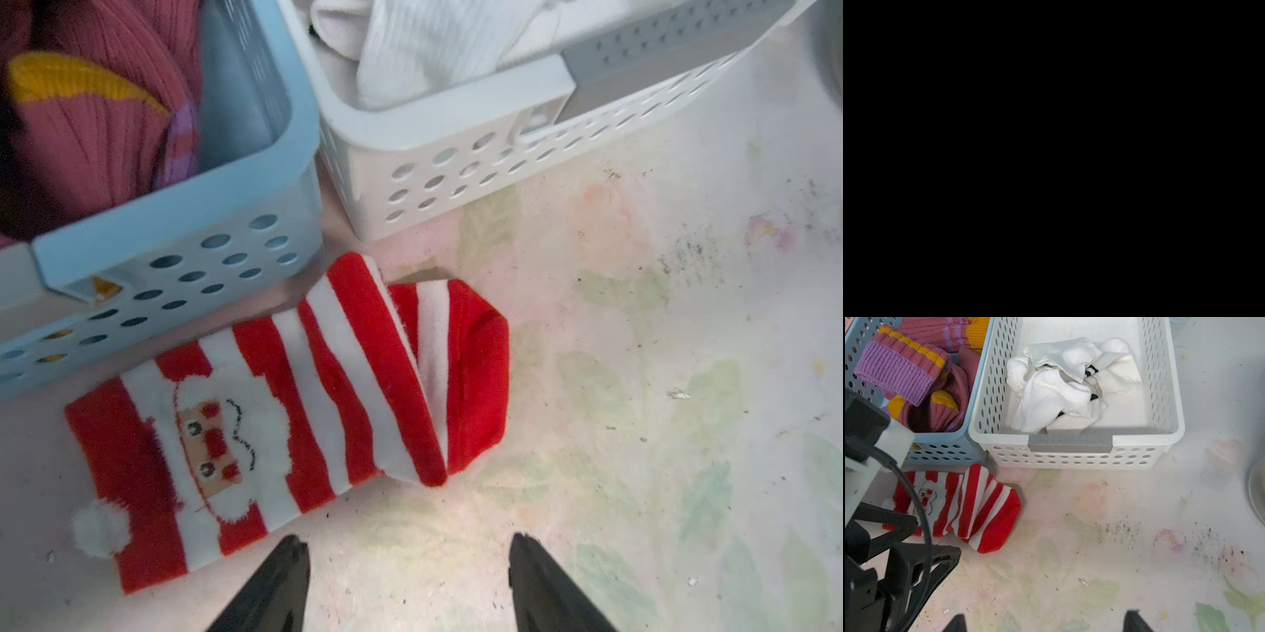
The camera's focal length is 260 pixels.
Question: Exercise: find the lateral displacement from the fingertips to the blue basket located at (943, 453). [cm] Positive means right.
Answer: -11.9

Question: Test item: indicate whether the white basket located at (1175, 398) is located left or right of the gripper.
Answer: right

